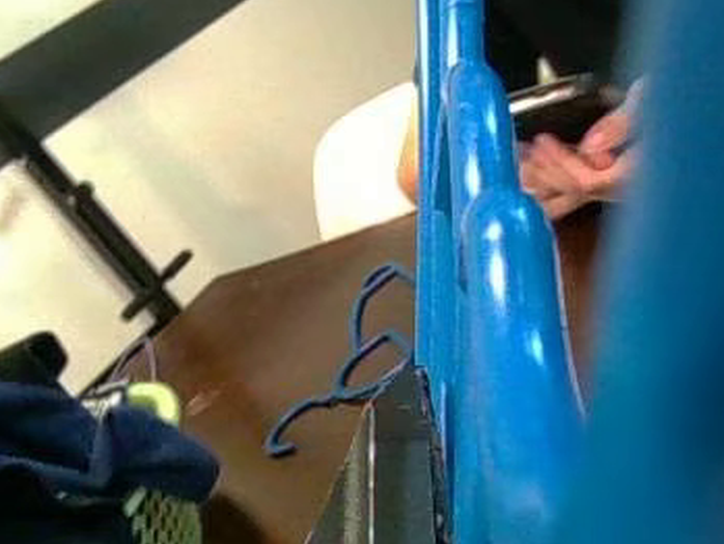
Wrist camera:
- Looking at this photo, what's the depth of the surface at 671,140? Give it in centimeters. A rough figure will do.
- Approximately 4 centimeters.
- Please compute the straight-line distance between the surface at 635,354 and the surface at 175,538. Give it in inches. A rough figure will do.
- Approximately 18 inches.
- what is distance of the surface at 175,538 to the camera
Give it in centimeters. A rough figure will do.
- Approximately 47 centimeters.
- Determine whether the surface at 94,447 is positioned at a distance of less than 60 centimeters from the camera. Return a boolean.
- True
